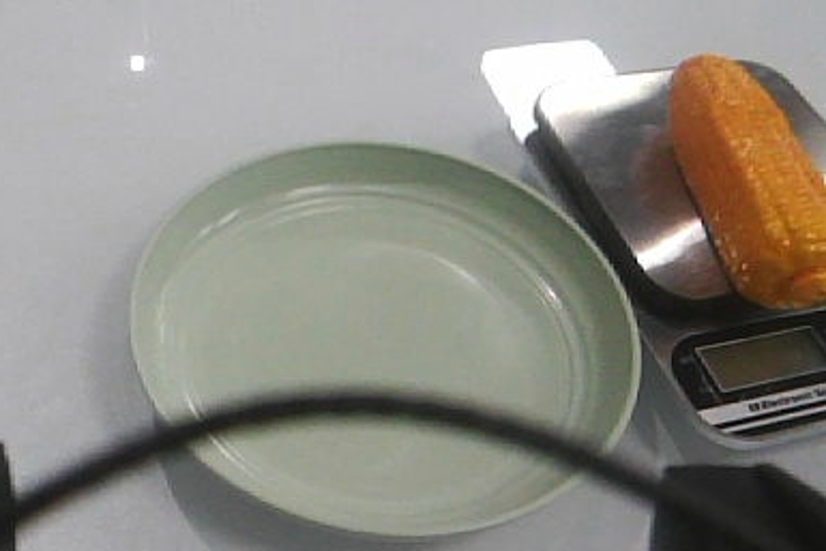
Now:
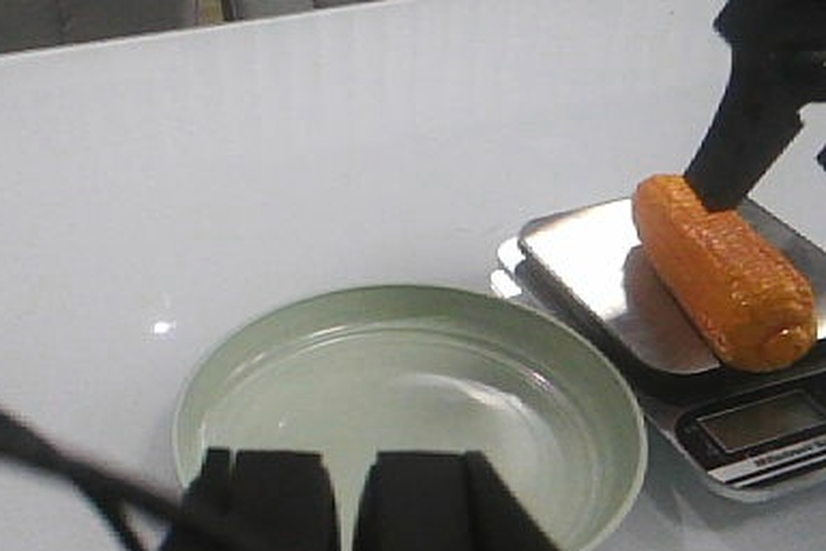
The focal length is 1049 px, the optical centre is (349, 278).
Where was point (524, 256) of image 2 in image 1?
[537, 126]
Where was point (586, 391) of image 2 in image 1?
[582, 299]
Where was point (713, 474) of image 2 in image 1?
[702, 415]
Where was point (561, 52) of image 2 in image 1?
out of view
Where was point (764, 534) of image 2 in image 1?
hidden
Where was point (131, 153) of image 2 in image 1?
out of view
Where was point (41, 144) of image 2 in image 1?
out of view
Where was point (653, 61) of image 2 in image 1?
out of view
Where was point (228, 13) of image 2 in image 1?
out of view
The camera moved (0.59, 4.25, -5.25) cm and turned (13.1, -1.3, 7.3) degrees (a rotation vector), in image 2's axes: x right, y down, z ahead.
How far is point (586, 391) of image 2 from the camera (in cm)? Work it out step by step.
In image 1: (582, 299)
Lens distortion: small
Corrected for the turn = (582, 299) rotated by (-13.1, 1.3, -7.3) degrees = (631, 512)
Parallax in y = 512 - 391 = 121 px
Pixels from centre = 512 - 278 = 234 px
Depth = (focal length * move down - pixels from centre * move ahead) / parallax = (1049 * 4.25 - 234 * (-5.25)) / 121 = (4458.25 - (-1228.5)) / 121 = 5686.75 / 121 = 47.0 cm
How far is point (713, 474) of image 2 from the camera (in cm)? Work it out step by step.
In image 1: (702, 415)
Lens distortion: small
Corrected for the turn = (702, 415) rotated by (-13.1, 1.3, -7.3) degrees = (780, 621)
Parallax in y = 621 - 474 = 147 px
Pixels from centre = 621 - 278 = 343 px
Depth = (focal length * move down - pixels from centre * move ahead) / parallax = (1049 * 4.25 - 343 * (-5.25)) / 147 = (4458.25 - (-1800.75)) / 147 = 6259 / 147 = 42.6 cm
